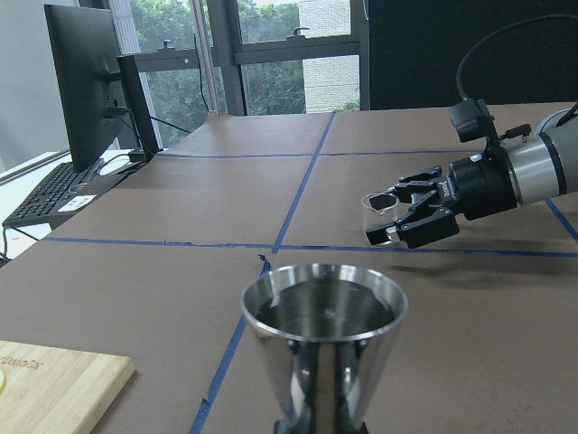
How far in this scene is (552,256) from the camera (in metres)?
0.518

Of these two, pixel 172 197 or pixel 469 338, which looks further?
pixel 172 197

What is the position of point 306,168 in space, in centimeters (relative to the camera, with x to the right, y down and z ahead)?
(3.6, -10.6, 87.8)

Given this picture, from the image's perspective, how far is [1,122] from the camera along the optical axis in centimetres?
202.1

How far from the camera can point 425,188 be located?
537 mm

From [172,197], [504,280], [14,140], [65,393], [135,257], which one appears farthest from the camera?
[14,140]

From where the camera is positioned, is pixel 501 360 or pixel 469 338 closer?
pixel 501 360

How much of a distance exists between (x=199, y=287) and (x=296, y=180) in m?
0.357

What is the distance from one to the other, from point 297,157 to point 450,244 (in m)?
0.461

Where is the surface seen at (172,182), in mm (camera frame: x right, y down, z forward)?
(-242, -77, 871)

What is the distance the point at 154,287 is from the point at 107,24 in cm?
86.1

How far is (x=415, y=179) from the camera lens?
573 millimetres

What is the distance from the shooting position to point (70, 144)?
839 millimetres

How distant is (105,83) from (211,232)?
0.602 m

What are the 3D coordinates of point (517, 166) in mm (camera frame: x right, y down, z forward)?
(246, -57, 453)

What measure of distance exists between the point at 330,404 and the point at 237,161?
805 mm

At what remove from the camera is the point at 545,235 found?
0.562m

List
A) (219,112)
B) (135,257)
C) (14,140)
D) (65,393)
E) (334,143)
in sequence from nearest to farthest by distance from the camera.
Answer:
(65,393) < (135,257) < (334,143) < (219,112) < (14,140)

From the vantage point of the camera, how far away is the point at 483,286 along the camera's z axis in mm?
479

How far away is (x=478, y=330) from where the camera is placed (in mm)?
419

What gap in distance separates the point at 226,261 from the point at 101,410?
252mm

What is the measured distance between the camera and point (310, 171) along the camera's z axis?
860 mm

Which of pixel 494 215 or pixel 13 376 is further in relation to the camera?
pixel 494 215
